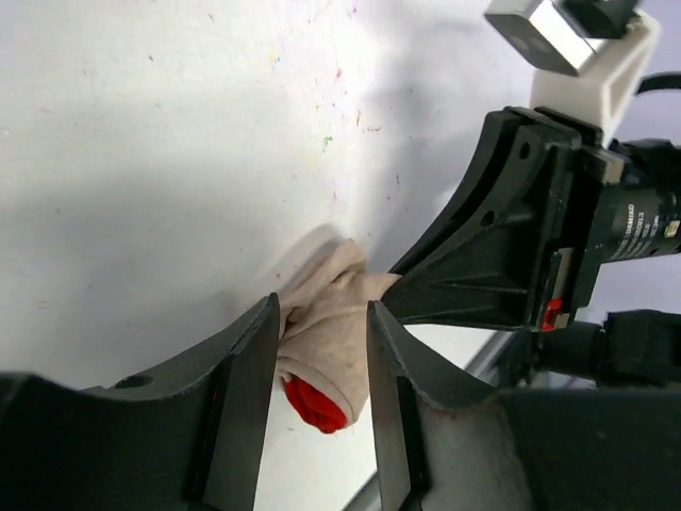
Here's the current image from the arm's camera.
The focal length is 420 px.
- the red cuff max extent (meters): 0.032
- distance from the beige fabric at (322, 345) to the red cuff at (315, 409) (meters): 0.028
